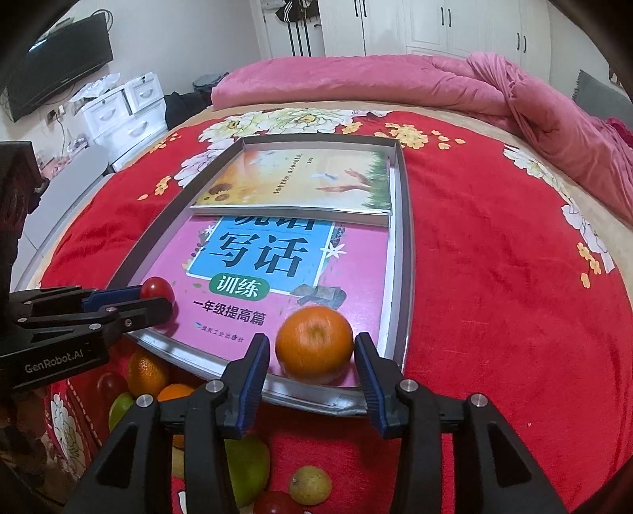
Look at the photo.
deeper object, the spot at (451,148) vs the pink book at (277,285): the spot at (451,148)
the red bedspread at (495,277) camera range: 158mm
estimated depth of the spot at (265,101): 570mm
depth reading for the spot at (283,331): 118mm
camera range to the spot at (265,280): 176mm
range to the spot at (184,365): 110mm
the spot at (169,116) or the spot at (468,241) farther away: the spot at (169,116)
